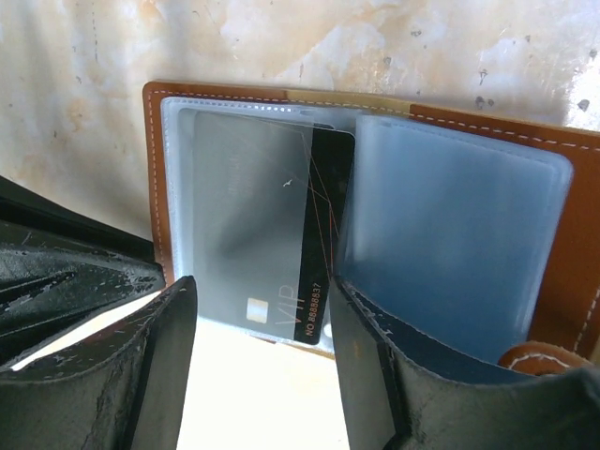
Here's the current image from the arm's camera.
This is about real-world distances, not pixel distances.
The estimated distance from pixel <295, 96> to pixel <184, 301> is 75 millimetres.
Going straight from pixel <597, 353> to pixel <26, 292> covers 177 millimetres.
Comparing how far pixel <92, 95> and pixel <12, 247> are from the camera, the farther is pixel <92, 95>.
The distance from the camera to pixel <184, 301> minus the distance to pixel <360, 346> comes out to 20 millimetres.
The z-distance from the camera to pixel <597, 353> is 111 millimetres.
